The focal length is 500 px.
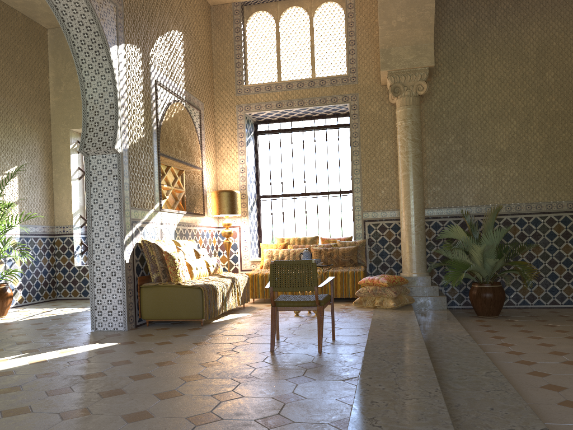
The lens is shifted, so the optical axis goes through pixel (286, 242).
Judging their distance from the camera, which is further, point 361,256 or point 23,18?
point 23,18

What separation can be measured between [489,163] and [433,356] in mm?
7027

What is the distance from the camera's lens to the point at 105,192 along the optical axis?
343 inches

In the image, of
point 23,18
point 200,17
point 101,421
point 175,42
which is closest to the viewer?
point 101,421

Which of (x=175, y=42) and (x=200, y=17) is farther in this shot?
(x=200, y=17)

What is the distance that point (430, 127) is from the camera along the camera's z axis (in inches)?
488

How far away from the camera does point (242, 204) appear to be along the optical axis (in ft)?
44.0

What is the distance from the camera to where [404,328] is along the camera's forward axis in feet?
26.1

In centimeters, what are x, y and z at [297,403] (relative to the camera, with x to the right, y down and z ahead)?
(10, 143, 440)

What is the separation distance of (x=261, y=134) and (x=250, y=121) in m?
0.57

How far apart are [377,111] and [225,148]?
415 cm

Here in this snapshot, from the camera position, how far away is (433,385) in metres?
4.83

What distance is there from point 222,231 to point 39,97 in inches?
269

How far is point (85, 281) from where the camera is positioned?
1439 centimetres

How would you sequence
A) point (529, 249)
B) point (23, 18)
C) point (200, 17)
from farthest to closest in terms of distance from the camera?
point (23, 18), point (200, 17), point (529, 249)

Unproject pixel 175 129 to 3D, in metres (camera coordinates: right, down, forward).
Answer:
(-2.46, -2.51, 10.95)

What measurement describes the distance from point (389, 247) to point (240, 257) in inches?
155

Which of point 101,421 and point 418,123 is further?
point 418,123

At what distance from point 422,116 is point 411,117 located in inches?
39.1

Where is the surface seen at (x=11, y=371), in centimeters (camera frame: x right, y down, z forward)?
(-334, 156, 602)

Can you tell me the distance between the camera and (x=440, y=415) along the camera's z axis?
4.01m

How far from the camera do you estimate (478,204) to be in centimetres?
1217

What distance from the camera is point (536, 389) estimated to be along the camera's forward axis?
574 cm
